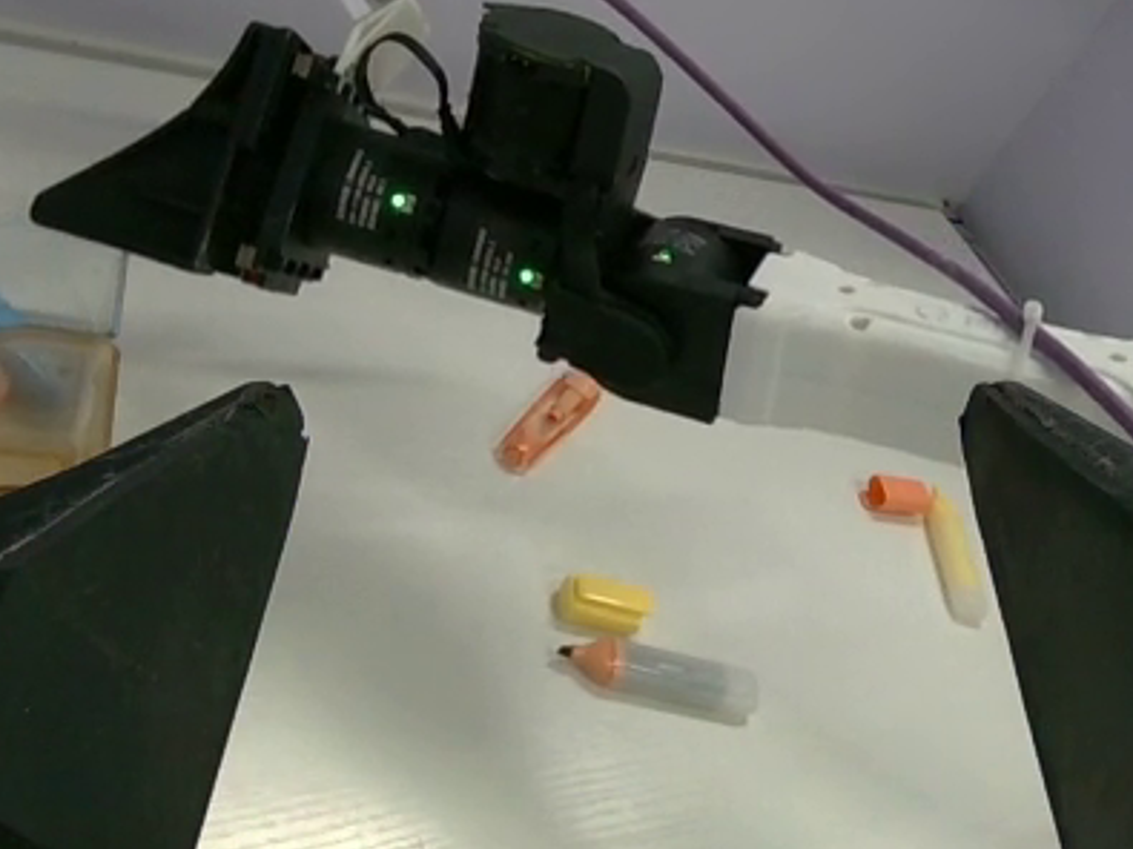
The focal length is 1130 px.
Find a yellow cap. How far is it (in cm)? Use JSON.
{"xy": [598, 606], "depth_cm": 53.8}
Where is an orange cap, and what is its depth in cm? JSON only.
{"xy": [890, 494], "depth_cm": 71.1}
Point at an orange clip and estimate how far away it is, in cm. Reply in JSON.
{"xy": [514, 451], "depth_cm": 59.8}
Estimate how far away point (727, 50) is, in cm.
94.0
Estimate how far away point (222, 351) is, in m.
0.565
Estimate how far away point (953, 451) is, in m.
0.424
